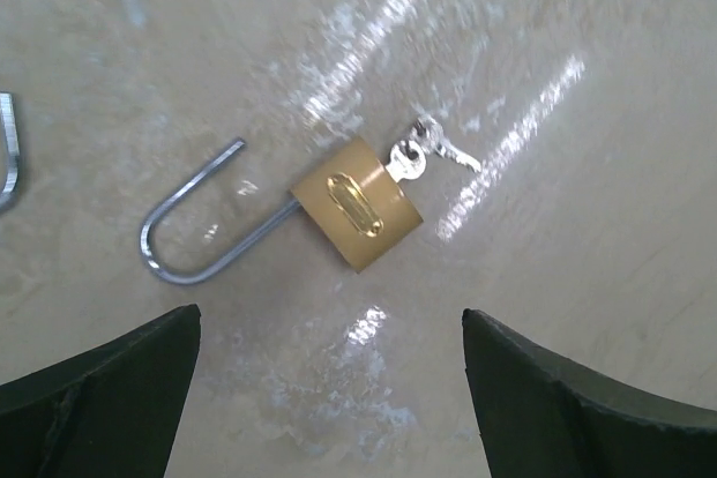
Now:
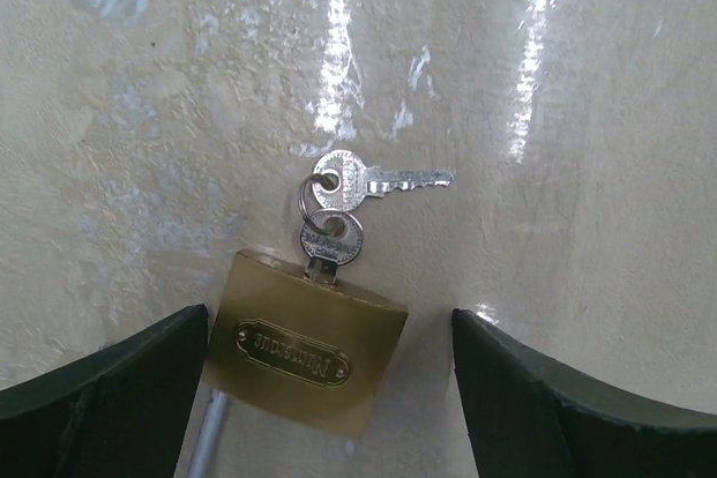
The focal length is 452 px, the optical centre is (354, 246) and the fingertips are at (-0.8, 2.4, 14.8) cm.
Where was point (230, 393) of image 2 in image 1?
[303, 204]
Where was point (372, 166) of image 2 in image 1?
[446, 138]
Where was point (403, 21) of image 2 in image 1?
[502, 76]
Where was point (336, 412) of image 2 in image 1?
[357, 250]
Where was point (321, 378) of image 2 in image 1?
[362, 226]
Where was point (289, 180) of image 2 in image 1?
[400, 117]
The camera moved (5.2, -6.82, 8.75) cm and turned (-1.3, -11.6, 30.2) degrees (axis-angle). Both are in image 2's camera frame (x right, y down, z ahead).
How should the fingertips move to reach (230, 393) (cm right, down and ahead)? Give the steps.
In image 1: (303, 204)
Lens distortion: small
With the camera's turn undone = (303, 204) rotated by (1.3, 11.6, -30.2) degrees = (374, 202)
Shift in y = 202 - 393 = -191 px
Pixels from centre = 202 - 246 = -44 px
Depth = (focal length · move down - pixels from centre · move ahead) / shift = (452 · (-6.82) - (-44) · 8.75) / (-191) = (-3082.64 - (-385)) / (-191) = -2697.64 / (-191) = 14.1 cm
Right of the camera = (x - centre x) · depth / focal length = (230 - 354) · 14.1 / 452 = -3.9 cm
Down from the camera = (y - centre y) · depth / focal length = (393 - 246) · 14.1 / 452 = 4.6 cm
Offset = (right, down, depth) - fingertips = (-3.9, 4.6, 14.1) - (-0.8, 2.4, 14.8) = (-3.1, 2.2, -0.7) cm
If I closed now, would that point be between the fingertips? maybe
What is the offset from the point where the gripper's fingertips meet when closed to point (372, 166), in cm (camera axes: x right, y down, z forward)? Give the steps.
In image 1: (446, 138)
Lens distortion: small
With the camera's turn undone = (446, 138) rotated by (1.3, 11.6, -30.2) degrees = (468, 64)
Shift in y = 64 - 166 = -102 px
Pixels from centre = 64 - 246 = -182 px
Depth = (focal length · move down - pixels from centre · move ahead) / shift = (452 · (-6.82) - (-182) · 8.75) / (-102) = (-3082.64 - (-1592.5)) / (-102) = -1490.14 / (-102) = 14.6 cm
Right of the camera = (x - centre x) · depth / focal length = (372 - 354) · 14.6 / 452 = 0.6 cm
Down from the camera = (y - centre y) · depth / focal length = (166 - 246) · 14.6 / 452 = -2.6 cm
Offset = (right, down, depth) - fingertips = (0.6, -2.6, 14.6) - (-0.8, 2.4, 14.8) = (1.4, -5.0, -0.2) cm
If I closed now, would that point be between the fingertips? no
